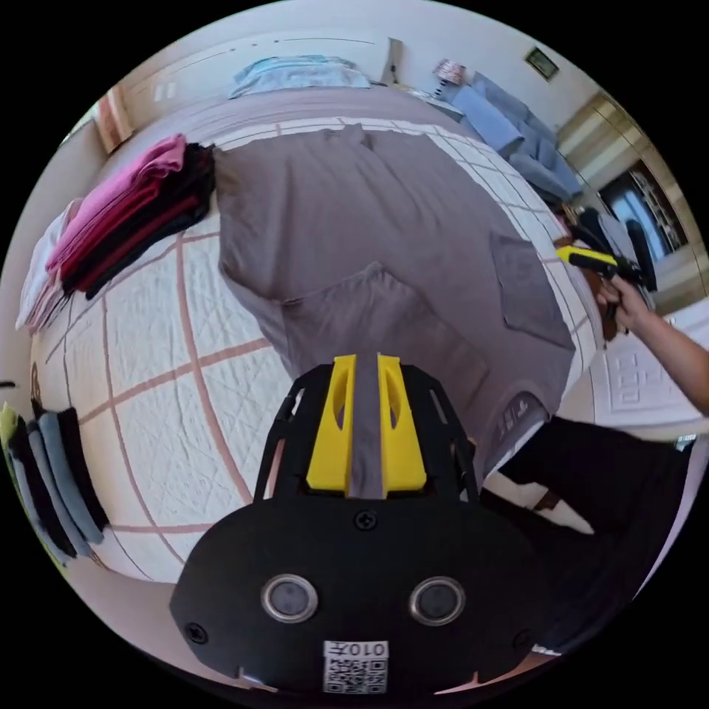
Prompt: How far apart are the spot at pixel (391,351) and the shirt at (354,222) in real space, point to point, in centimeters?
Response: 22.9

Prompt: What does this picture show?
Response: A black and yellow gripper is over a bed where a grey-brown garment is spread out beside stacks of folded clothes, with a person standing at the side holding another yellow and black device.

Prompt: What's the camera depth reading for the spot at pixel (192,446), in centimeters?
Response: 21.1

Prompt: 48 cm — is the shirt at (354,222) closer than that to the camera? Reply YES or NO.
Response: YES

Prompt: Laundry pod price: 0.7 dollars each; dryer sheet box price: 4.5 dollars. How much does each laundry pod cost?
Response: 0.7 dollars

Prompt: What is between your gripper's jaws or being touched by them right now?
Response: The grey-brown garment, it seems

